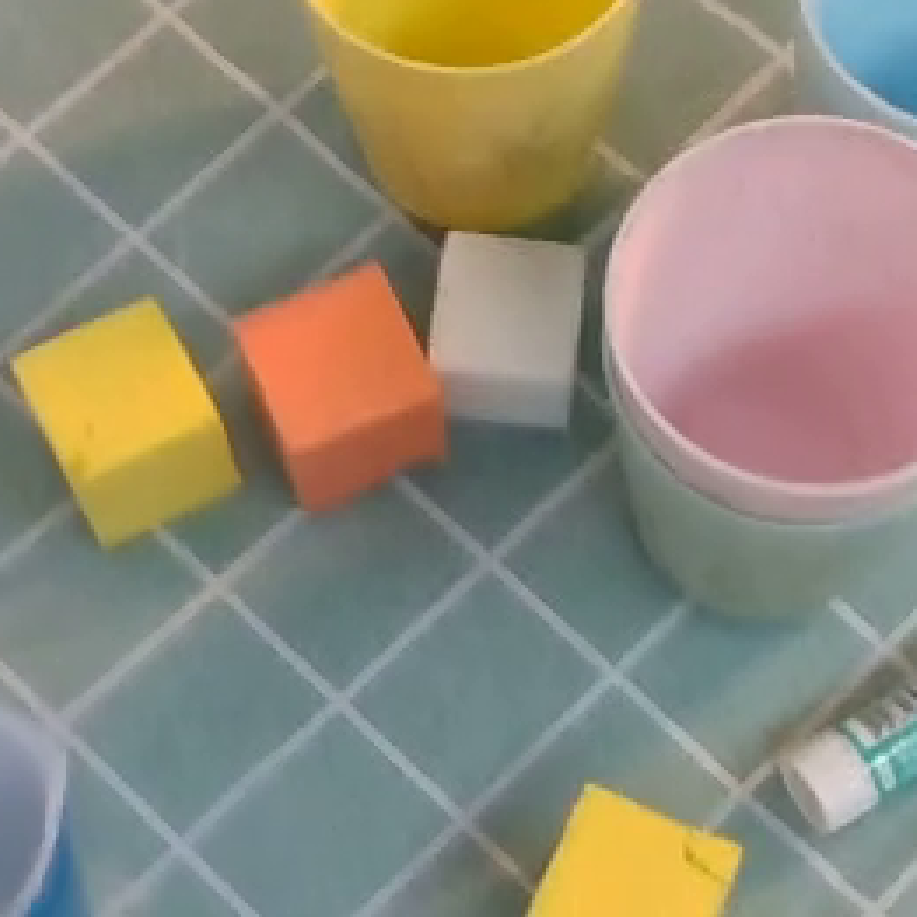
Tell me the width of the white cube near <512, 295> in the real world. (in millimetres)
32

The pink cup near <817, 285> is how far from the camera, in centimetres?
44

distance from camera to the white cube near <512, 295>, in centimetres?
48

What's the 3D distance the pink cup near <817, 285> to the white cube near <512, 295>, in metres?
0.07

